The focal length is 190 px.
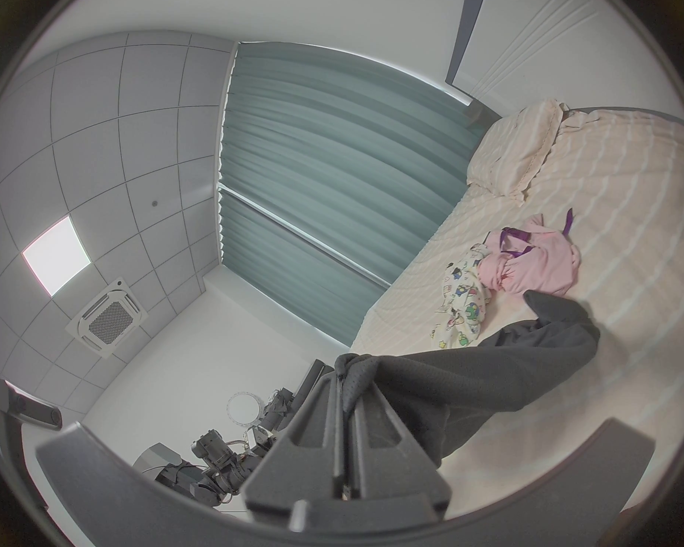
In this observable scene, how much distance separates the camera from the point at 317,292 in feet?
8.88

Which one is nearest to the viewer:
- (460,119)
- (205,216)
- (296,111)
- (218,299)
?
(460,119)

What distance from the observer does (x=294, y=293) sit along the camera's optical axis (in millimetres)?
2915

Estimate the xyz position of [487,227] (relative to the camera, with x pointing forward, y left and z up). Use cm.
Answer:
(62.2, -56.1, 17.6)

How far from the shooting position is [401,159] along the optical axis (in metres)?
1.39

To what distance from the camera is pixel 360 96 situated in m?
1.19

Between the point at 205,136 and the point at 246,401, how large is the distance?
3.52 meters

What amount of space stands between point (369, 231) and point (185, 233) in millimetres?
2431

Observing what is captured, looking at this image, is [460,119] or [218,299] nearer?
[460,119]

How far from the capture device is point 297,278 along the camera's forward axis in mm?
2686

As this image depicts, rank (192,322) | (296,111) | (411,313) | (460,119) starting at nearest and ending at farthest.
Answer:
(411,313) < (460,119) < (296,111) < (192,322)

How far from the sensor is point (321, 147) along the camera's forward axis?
154.7 cm

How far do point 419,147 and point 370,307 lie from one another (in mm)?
1866

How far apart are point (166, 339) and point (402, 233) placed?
3806mm

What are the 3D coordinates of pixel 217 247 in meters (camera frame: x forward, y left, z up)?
(2.988, 2.174, 0.459)

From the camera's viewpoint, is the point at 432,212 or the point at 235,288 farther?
the point at 235,288

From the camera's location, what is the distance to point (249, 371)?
2.63 m

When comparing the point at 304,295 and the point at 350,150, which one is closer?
the point at 350,150

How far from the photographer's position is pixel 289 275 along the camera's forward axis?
2.71m

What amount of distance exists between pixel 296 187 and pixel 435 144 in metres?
1.36

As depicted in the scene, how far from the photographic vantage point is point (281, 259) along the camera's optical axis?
2.58m

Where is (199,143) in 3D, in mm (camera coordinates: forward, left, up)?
(1592, 1600, 1475)

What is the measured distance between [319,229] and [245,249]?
1430mm
